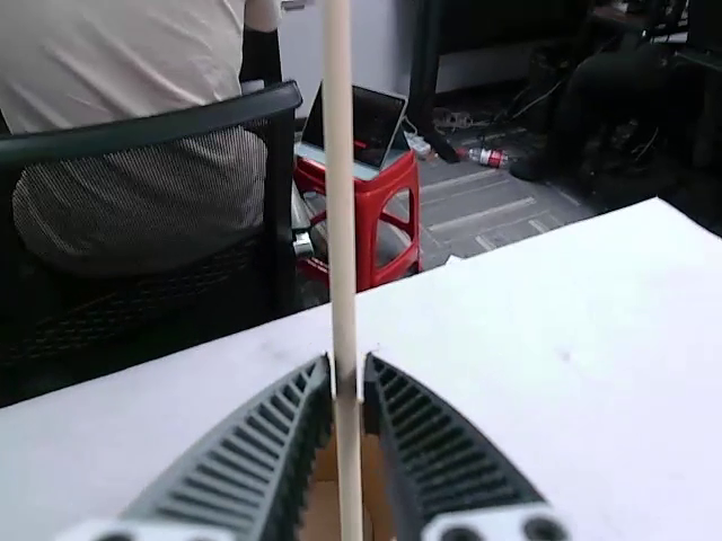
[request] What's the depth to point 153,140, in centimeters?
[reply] Somewhere near 46.7 cm.
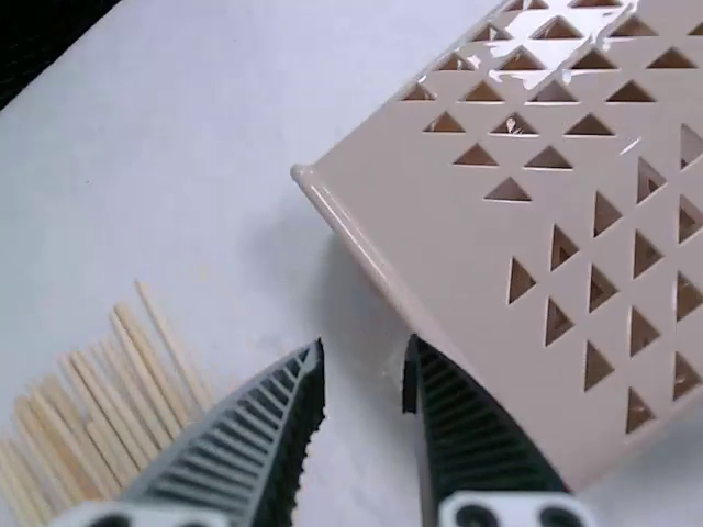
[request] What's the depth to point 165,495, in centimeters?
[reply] Somewhere near 8.6 cm.
